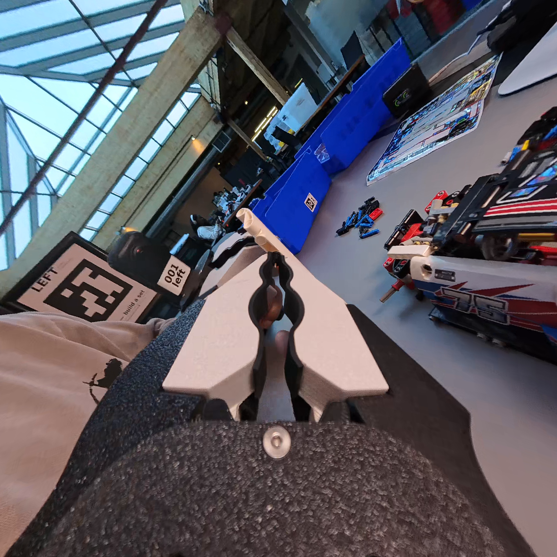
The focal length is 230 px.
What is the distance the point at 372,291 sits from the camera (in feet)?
0.785

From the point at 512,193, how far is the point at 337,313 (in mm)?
98

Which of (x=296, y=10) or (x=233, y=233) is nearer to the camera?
(x=233, y=233)

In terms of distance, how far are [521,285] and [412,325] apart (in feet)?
0.277

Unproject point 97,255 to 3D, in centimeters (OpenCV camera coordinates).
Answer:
(-54.2, -6.9, 70.1)

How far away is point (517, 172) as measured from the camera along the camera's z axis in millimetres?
111

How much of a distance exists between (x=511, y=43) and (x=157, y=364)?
576mm

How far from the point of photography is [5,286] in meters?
4.395

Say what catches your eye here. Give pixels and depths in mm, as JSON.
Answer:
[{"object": "half-built race car", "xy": [482, 271], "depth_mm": 117}]

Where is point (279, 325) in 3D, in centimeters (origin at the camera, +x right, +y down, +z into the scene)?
(0.2, 7.0, 34.7)

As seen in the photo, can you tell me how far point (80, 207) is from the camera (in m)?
4.535

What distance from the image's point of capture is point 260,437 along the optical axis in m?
0.050

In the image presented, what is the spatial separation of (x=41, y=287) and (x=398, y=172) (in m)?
0.888

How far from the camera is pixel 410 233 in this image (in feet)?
0.680

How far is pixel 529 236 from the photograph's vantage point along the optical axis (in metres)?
0.110

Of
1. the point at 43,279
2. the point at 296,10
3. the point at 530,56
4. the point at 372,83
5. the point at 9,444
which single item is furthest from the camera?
the point at 296,10

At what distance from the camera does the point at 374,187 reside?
0.392m

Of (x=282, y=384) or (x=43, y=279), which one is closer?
(x=282, y=384)
